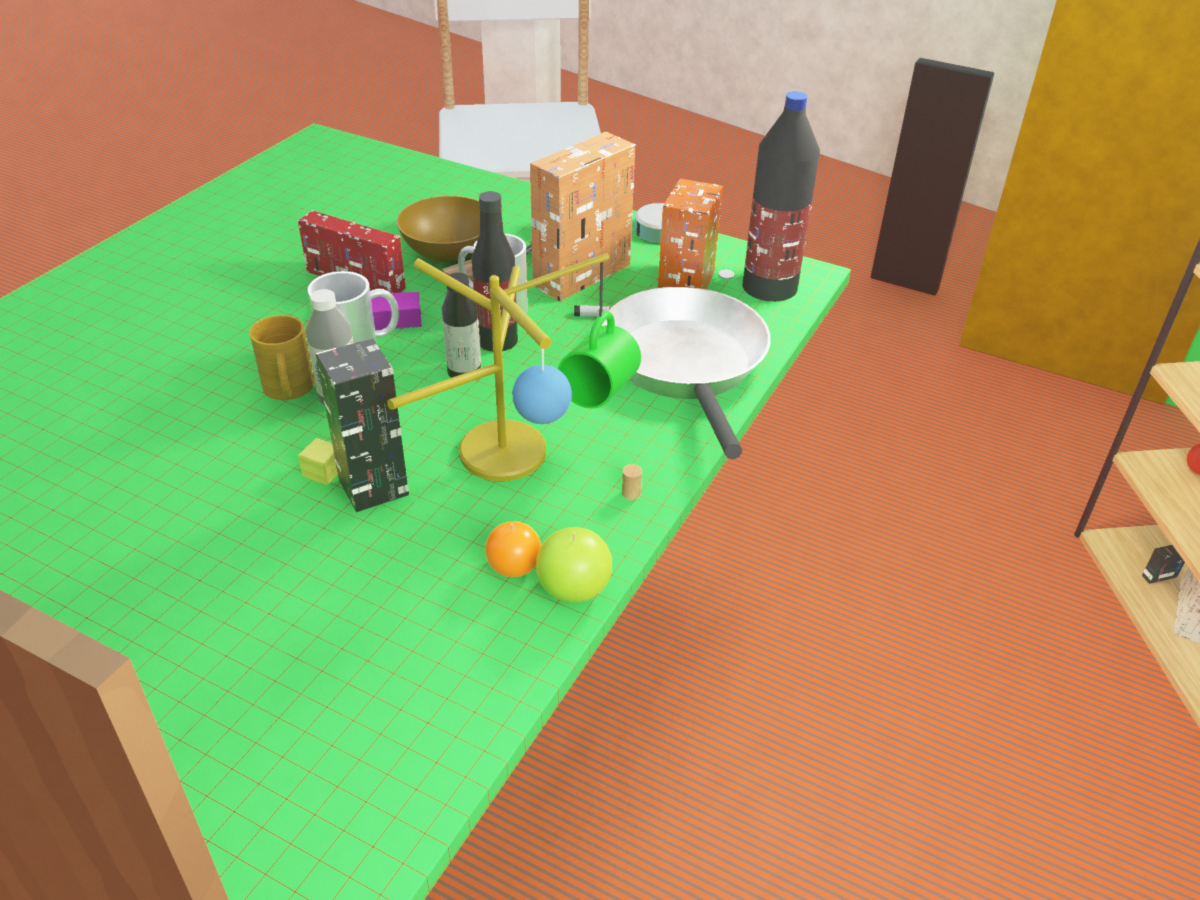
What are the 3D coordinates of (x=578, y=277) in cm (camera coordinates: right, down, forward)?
(-3.3, -26.6, 168.1)

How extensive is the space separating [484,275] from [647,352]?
260 millimetres

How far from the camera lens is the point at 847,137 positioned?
151.87 inches

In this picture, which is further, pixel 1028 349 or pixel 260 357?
pixel 1028 349

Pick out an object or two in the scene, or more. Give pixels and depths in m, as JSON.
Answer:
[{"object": "mug", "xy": [284, 359], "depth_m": 1.421}, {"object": "box", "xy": [352, 251], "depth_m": 1.651}]

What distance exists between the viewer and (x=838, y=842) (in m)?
1.891

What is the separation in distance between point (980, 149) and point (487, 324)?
102.30 inches

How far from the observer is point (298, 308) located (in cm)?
165.0

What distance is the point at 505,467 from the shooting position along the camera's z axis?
53.61 inches

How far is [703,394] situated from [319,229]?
66.2 centimetres

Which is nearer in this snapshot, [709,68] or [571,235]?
[571,235]

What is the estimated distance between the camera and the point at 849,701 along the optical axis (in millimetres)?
2118

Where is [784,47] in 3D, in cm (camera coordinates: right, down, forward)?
(64.9, -141.6, 383.4)

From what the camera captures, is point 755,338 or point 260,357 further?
point 755,338

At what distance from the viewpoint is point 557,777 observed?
1.979m

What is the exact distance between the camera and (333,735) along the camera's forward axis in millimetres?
1075

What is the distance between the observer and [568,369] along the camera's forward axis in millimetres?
1344

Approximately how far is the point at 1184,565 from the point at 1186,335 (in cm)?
65.8
